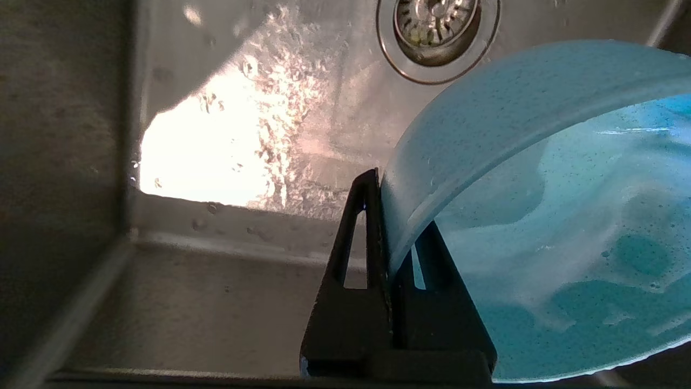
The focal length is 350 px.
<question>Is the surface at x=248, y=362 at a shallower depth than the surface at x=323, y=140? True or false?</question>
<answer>True</answer>
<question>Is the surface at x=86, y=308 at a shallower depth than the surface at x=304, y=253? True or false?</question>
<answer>True</answer>
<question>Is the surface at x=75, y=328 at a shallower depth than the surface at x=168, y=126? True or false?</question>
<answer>True</answer>
